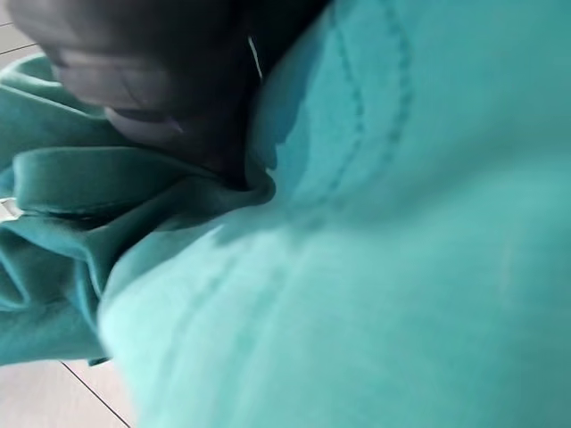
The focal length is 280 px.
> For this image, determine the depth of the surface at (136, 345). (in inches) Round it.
around 3 inches
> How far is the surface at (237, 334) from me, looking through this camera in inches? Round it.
around 3 inches
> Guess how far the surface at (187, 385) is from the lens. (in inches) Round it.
around 3 inches
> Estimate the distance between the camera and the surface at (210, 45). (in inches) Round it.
around 2 inches
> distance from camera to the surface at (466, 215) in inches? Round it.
around 3 inches
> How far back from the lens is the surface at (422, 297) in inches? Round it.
around 3 inches
